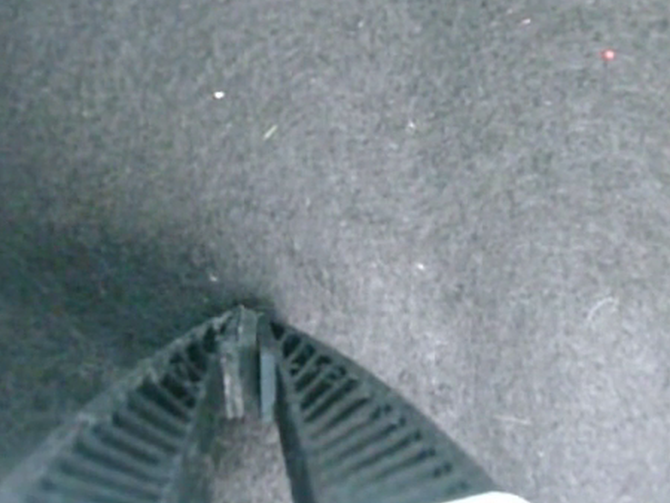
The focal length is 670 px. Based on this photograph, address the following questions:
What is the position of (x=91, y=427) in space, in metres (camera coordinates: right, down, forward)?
(-0.037, 0.027, 0.103)

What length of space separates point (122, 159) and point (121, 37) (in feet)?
0.07

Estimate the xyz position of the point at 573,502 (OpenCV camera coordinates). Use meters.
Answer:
(0.050, 0.053, 0.147)

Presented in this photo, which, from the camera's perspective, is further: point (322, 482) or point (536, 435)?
point (536, 435)

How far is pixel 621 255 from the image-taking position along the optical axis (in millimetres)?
131

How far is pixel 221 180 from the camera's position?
0.12m

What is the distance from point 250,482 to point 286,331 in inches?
1.38

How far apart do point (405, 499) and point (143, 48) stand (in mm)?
88

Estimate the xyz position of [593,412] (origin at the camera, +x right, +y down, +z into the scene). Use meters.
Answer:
(0.048, 0.030, 0.130)

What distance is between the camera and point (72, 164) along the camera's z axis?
121mm

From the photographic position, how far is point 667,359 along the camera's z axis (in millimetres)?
131

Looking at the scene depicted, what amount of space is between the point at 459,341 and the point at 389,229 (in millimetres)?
24

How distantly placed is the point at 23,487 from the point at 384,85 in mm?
82

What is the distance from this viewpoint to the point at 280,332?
130mm

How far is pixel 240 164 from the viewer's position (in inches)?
4.94

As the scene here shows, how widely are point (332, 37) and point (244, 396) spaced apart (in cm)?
7.0

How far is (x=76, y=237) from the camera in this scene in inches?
4.86

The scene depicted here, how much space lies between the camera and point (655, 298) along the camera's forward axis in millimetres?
132

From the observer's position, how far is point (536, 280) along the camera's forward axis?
0.426 feet

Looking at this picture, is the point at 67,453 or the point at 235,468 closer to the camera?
the point at 67,453

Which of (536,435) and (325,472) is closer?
(325,472)
